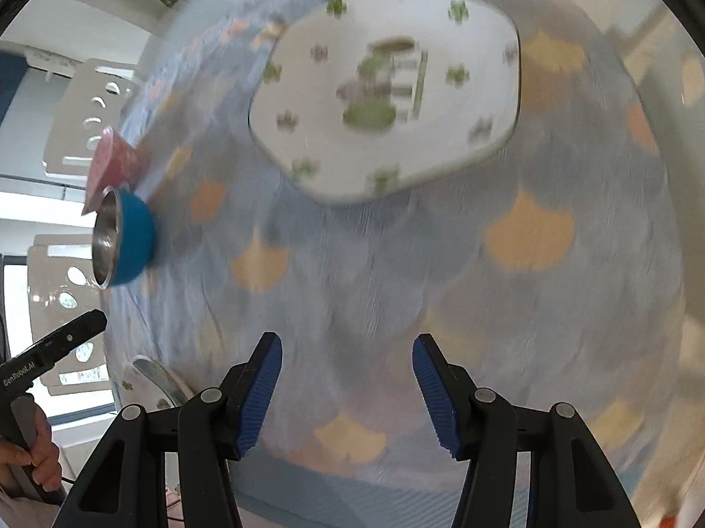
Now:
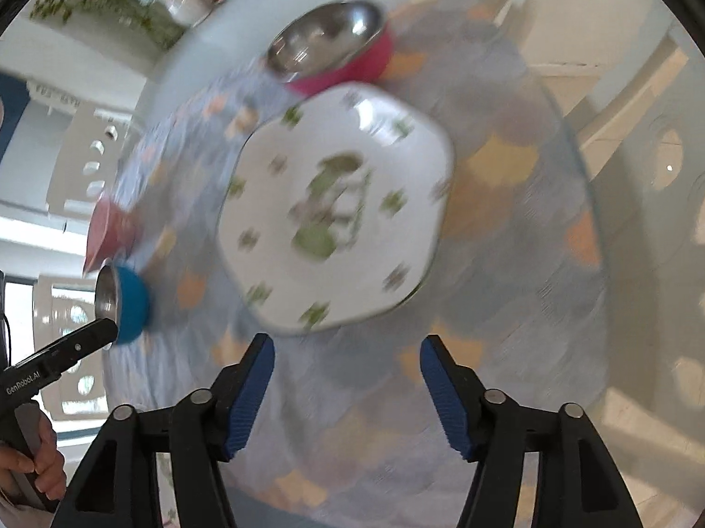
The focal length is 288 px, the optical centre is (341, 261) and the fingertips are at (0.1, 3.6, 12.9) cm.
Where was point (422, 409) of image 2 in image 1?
[516, 301]
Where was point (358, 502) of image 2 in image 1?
[429, 447]
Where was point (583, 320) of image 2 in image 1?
[656, 200]
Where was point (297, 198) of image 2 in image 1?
[344, 81]
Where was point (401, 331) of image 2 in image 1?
[483, 204]
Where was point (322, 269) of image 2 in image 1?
[382, 138]
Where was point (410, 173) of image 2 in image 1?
[475, 45]
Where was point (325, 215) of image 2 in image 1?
[380, 91]
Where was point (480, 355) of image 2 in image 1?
[571, 229]
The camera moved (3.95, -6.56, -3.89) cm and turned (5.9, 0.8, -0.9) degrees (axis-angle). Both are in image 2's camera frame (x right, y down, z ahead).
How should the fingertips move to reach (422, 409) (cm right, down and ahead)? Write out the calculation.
In image 1: (516, 301)
Lens distortion: too large to triangulate
Depth ≈ 17.6 cm
Right of the camera ≈ 5.7 cm
Down from the camera ≈ 10.3 cm
From the fingertips = (right, down, depth) - fingertips = (5.7, 10.3, 17.6) - (0.1, 3.6, 12.9) = (5.6, 6.7, 4.7) cm
Between the fingers? no
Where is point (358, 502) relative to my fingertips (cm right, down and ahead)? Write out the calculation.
In image 1: (429, 447)
Lens distortion: too large to triangulate
Depth ≈ 18.2 cm
Right of the camera ≈ 1.5 cm
Down from the camera ≈ 20.7 cm
From the fingertips = (right, down, depth) - fingertips = (1.5, 20.7, 18.2) - (0.1, 3.6, 12.9) = (1.4, 17.1, 5.3) cm
Between the fingers? no
